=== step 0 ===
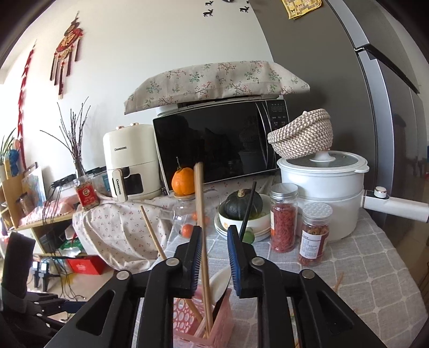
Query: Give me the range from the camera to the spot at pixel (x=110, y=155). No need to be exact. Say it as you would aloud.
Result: fifty-two centimetres
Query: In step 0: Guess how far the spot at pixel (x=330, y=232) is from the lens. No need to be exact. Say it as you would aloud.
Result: twenty-eight centimetres
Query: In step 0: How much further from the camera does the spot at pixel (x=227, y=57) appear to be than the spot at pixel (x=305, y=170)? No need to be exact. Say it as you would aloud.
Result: forty-one centimetres
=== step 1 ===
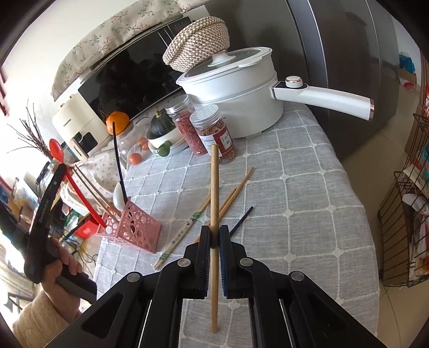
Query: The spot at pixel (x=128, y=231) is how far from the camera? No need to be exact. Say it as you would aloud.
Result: twenty-four centimetres
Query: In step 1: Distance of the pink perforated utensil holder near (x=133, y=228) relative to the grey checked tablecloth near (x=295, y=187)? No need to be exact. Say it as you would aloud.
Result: twenty-eight centimetres
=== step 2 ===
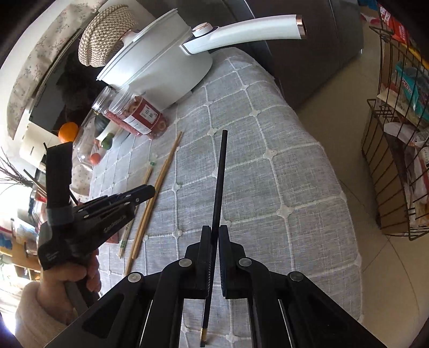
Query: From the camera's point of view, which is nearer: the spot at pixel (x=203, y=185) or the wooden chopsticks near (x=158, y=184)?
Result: the spot at pixel (x=203, y=185)
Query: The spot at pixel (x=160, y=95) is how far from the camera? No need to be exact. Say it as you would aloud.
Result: twenty-eight centimetres
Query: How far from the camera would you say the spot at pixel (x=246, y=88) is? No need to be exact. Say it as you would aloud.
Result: twenty-three centimetres
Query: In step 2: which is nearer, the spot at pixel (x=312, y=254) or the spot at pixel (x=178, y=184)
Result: the spot at pixel (x=312, y=254)
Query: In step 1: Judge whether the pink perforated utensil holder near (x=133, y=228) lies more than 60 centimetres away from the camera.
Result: no
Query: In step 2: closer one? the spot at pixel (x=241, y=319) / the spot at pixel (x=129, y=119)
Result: the spot at pixel (x=241, y=319)
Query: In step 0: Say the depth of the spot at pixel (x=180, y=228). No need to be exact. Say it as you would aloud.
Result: forty-six centimetres
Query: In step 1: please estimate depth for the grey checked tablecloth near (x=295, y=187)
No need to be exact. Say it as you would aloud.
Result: twenty-six centimetres
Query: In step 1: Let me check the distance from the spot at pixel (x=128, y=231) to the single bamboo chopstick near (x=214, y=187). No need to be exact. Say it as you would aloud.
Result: nineteen centimetres
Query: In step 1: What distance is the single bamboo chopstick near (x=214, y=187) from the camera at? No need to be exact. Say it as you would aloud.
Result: thirteen centimetres
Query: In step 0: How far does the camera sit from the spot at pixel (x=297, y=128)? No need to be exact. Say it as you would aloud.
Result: thirty centimetres
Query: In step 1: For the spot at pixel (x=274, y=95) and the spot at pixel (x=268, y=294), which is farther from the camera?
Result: the spot at pixel (x=274, y=95)
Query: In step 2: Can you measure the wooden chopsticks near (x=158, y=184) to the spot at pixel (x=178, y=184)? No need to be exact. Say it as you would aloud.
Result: four centimetres
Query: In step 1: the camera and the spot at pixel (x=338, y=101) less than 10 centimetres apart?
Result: no
